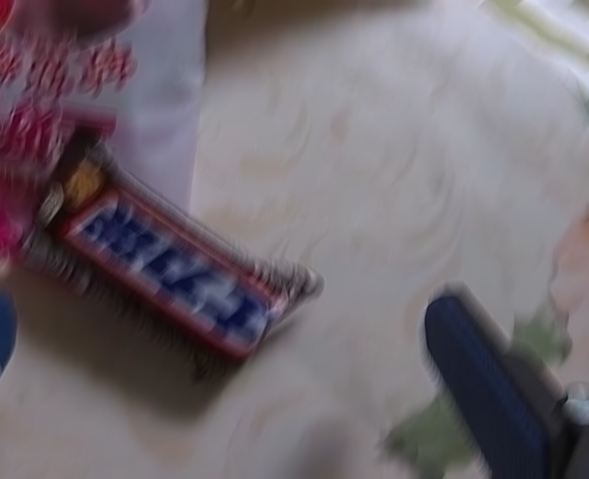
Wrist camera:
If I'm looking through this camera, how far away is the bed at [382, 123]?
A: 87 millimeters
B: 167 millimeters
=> B
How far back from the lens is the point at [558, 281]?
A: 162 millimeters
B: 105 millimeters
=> A
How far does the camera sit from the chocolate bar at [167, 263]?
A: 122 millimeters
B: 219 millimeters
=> A
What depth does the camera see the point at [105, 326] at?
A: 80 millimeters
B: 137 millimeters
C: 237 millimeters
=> B
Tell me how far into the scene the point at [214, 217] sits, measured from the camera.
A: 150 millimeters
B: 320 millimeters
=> A
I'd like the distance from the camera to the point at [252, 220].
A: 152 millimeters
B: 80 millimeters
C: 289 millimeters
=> A
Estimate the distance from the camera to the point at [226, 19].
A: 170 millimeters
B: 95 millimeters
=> A
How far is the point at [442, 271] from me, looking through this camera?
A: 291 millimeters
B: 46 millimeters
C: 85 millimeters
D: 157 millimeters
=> D
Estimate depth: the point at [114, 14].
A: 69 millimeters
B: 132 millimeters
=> B
